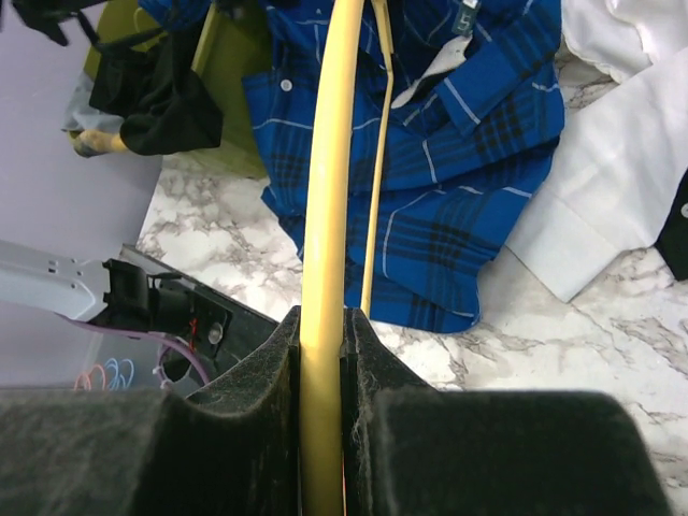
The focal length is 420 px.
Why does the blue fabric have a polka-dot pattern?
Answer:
It is not polka-dotted; it is plaid.
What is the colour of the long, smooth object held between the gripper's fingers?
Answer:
The object is yellow.
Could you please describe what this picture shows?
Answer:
A dark gripper holds a long yellow object above a marble-patterned surface on which several pieces of fabric lie, with part of a robotic arm visible at the left.
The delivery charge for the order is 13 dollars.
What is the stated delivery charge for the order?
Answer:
13 dollars
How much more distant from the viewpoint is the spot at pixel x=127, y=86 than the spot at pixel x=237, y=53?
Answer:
156 mm.
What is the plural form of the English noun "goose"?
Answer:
Geese
